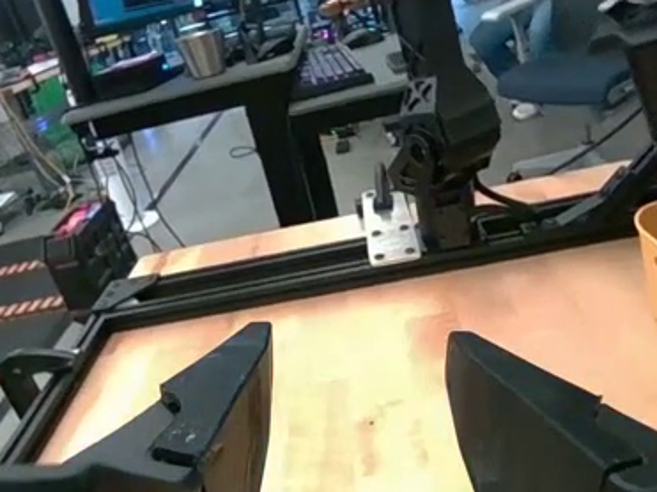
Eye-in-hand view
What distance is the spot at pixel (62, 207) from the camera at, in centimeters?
386.5 centimeters, roughly.
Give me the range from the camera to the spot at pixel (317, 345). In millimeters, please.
It's roughly 492 millimeters from the lens.
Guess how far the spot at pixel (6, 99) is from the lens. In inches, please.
Maybe 145.6 inches.
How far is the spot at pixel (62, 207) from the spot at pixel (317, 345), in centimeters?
About 383.7 centimeters.
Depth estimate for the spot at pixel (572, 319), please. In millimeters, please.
451 millimeters or so.
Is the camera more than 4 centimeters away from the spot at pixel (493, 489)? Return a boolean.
True
